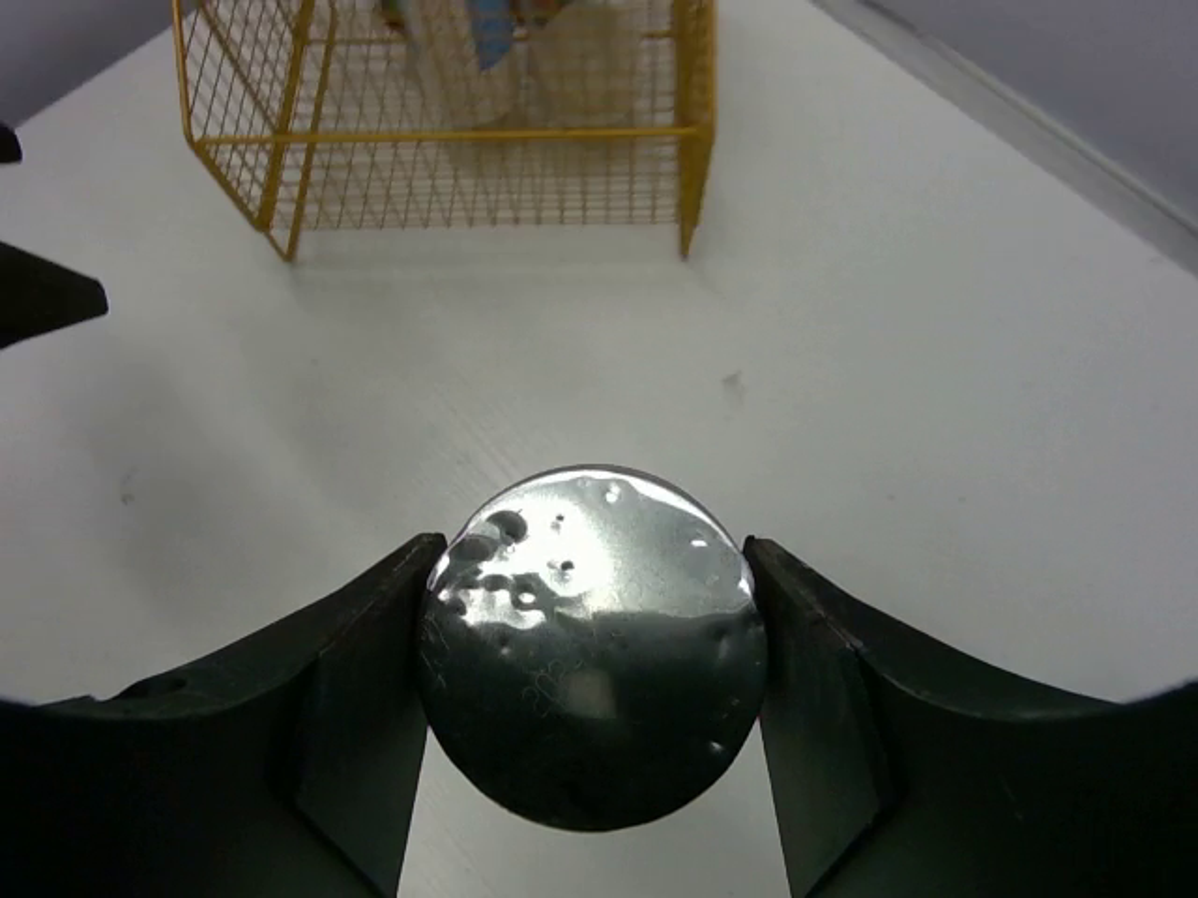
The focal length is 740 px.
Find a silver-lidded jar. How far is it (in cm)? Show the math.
Pixel: (592, 646)
Opposite edges: (547, 471), (632, 826)
Size in the image = √((632 - 547)² + (826 - 471)²) = 365 px
Actual size ≈ 5.7 cm
Distance from the camera = focal length · actual size / size in the image = 740 · 5.7 / 365 = 11.6 cm
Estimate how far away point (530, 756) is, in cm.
11.1
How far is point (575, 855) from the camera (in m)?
0.364
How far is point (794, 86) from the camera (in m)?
0.523
